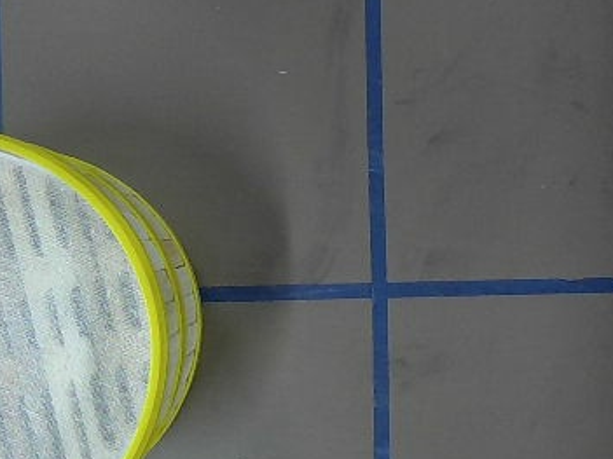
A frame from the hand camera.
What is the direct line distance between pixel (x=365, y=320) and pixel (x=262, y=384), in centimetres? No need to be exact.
Approximately 8 cm.

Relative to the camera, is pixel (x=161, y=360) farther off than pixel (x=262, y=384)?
No

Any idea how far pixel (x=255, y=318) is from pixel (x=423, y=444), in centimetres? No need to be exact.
About 14 cm apart.

